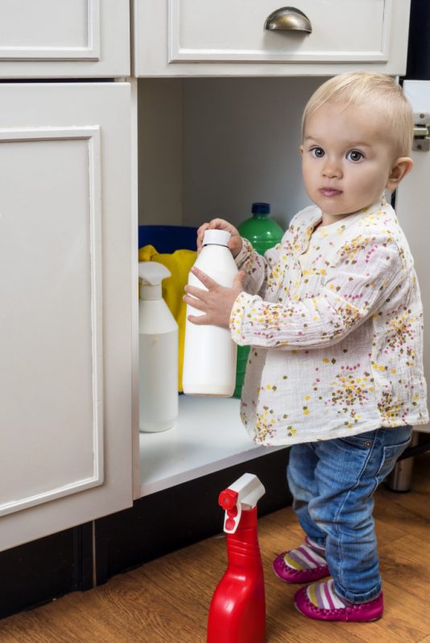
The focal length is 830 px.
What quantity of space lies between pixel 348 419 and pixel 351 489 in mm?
112

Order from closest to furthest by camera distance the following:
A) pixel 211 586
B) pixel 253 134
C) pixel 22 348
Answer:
pixel 22 348
pixel 211 586
pixel 253 134

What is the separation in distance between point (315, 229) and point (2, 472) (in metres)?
0.54

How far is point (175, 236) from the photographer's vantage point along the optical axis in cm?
166

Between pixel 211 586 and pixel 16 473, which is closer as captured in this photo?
pixel 16 473

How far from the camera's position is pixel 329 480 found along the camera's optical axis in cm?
119

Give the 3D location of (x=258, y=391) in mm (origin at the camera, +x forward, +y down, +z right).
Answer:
(1218, 103, 64)

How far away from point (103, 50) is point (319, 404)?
54 centimetres

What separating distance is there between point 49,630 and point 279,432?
42 cm

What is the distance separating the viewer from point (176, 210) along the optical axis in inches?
71.1

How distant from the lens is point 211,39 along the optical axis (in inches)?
43.3

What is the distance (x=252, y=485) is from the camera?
3.71 ft

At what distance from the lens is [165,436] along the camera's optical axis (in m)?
1.38

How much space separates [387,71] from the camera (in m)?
1.31

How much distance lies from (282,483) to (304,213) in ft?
1.69

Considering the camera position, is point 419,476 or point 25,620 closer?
point 25,620

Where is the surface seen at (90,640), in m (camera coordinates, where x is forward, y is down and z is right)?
(1.14, 0.44, -0.17)

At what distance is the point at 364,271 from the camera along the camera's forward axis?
107 centimetres

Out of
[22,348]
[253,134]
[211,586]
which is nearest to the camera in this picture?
[22,348]

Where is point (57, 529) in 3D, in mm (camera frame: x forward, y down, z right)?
(1109, 277, -209)

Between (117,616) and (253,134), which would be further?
(253,134)

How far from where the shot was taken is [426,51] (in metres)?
1.39

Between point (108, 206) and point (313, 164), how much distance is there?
0.28m
